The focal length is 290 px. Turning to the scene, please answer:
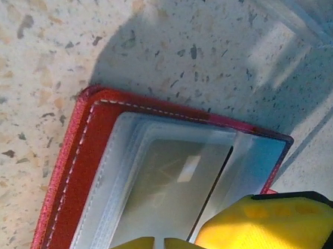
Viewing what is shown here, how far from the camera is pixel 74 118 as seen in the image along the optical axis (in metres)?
0.071

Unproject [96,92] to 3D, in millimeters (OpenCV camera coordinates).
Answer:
(-17, -8, 71)

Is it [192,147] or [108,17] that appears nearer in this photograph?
[108,17]

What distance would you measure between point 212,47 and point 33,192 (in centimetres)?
7.4

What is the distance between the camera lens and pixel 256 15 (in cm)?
11.5

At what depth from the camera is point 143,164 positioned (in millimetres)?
88

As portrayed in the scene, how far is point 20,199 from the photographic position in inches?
2.94

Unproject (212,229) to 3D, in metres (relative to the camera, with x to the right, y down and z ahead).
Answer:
(0.020, 0.047, 0.128)

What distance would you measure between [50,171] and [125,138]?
0.074ft

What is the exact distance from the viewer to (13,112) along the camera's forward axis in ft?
0.212

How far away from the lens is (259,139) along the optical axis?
148mm

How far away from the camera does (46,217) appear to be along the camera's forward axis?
0.249 feet

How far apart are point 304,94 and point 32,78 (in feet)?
0.559

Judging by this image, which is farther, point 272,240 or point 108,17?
point 272,240

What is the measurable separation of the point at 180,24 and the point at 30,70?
0.152 feet

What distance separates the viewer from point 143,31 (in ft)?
0.266

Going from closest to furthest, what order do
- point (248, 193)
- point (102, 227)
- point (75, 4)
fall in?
point (75, 4) → point (102, 227) → point (248, 193)

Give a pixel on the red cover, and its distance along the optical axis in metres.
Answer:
[84, 168], 0.077 metres
